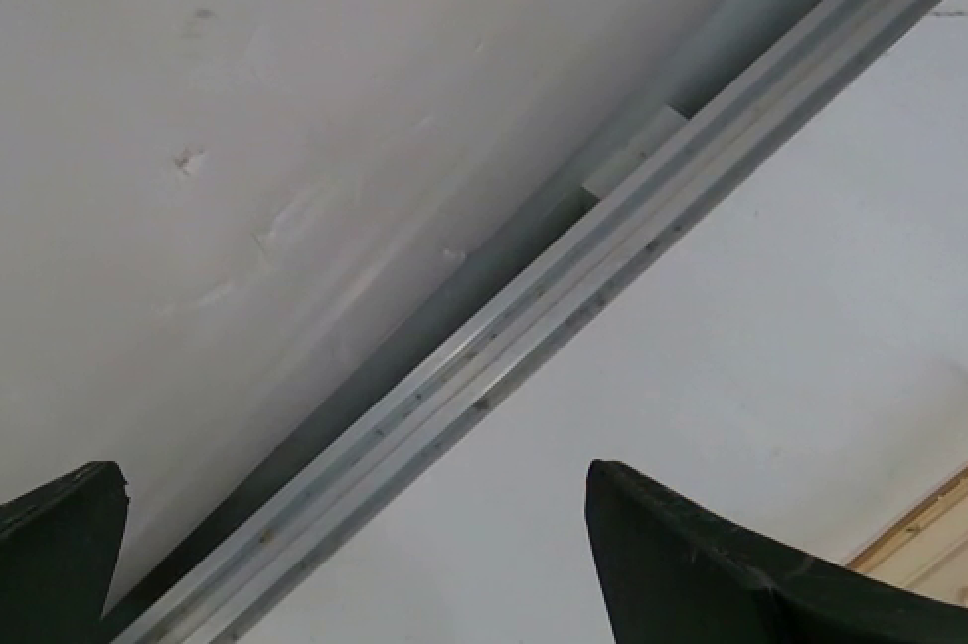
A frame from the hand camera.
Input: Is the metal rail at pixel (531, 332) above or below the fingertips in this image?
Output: In the image, the metal rail at pixel (531, 332) is above the fingertips.
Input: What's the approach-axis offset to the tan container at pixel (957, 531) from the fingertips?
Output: Estimated 6.9 cm.
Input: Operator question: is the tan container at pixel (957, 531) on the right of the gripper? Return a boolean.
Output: True
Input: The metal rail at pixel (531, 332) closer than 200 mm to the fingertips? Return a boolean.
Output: False
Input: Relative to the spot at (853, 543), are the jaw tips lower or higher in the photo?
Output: The jaw tips are higher in the photo.
